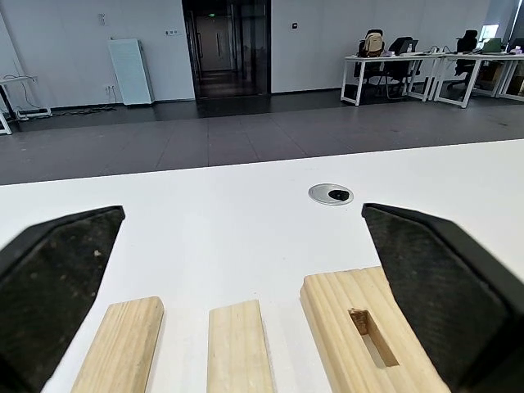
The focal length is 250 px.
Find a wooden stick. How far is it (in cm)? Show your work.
Pixel: (117, 363)
Edge pixels: (93, 340), (152, 353)
Apparent span = √((152 - 93)² + (353 - 340)²) = 60 px
Real span ≈ 3.9 cm
Distance from the camera = focal length · real span / apparent span = 250 · 3.9 / 60 = 16.2 cm
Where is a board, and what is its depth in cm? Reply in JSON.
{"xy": [372, 352], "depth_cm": 15.6}
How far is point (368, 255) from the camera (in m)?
0.256
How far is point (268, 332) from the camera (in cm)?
18.6
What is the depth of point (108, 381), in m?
0.141
